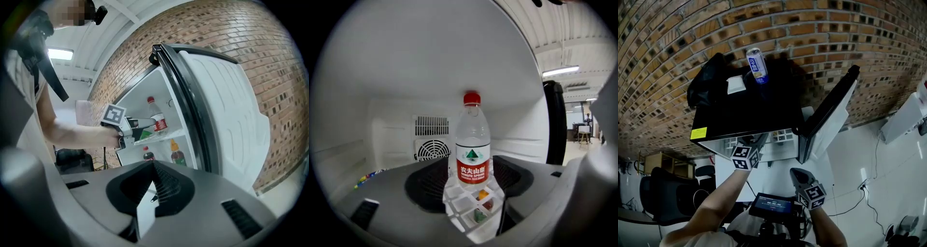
The distance separating the round fan grille located at (431,149) and the surface at (505,177) is roughly 17.2 cm.
The distance separating the surface at (479,119) and the surface at (504,108) is roughly 12.2 cm.
The distance separating the surface at (455,66) and the surface at (472,121) is roughly 7.7 cm.
The distance separating the surface at (510,102) and the surface at (477,169) is roughly 17.0 cm.
Looking at the surface at (510,102) and the surface at (479,119), what sits nearer the lens is the surface at (479,119).
Measured from the camera, the round fan grille located at (431,149) is 16.7 cm away.
How much farther the surface at (477,169) is than the surface at (455,66) from the camera: 2.3 cm.
From the viewpoint of this photo, the surface at (504,108) is 19.2 cm away.
